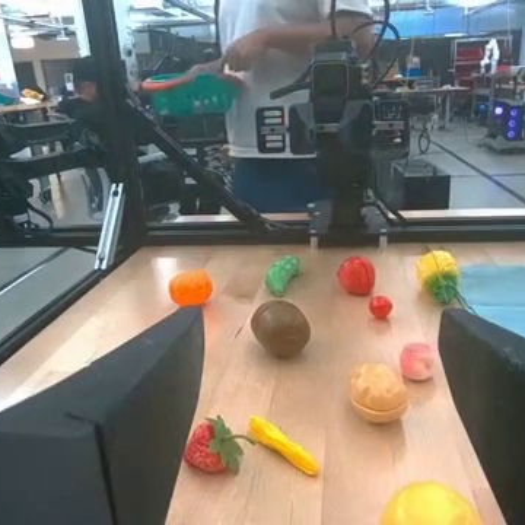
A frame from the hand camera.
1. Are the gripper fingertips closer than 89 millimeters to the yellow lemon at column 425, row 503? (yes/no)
no
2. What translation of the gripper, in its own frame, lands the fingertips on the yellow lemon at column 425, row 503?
right: 64 millimeters, then down: 147 millimeters, then forward: 87 millimeters
